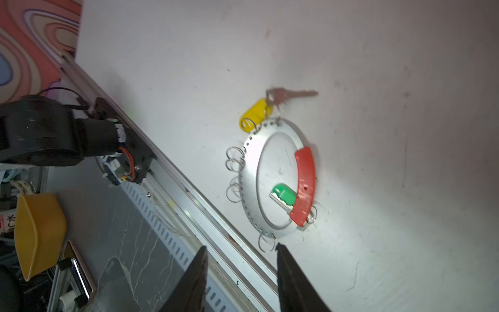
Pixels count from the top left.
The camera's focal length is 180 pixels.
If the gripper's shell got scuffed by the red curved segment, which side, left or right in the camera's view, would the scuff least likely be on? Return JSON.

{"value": "left"}

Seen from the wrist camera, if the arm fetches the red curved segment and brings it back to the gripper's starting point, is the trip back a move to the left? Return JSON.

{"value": "yes"}

